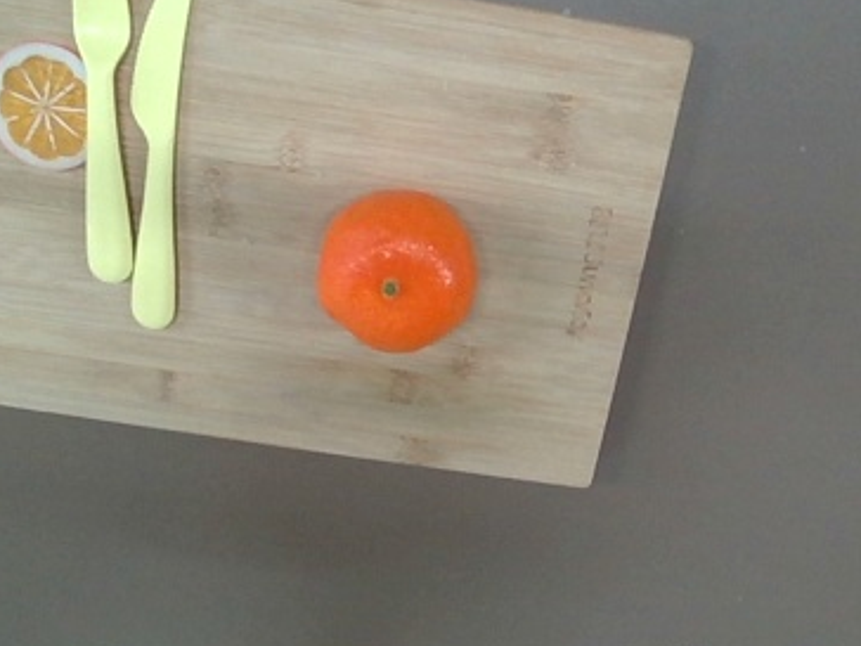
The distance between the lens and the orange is 40.1 cm.
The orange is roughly 7.1 cm across.
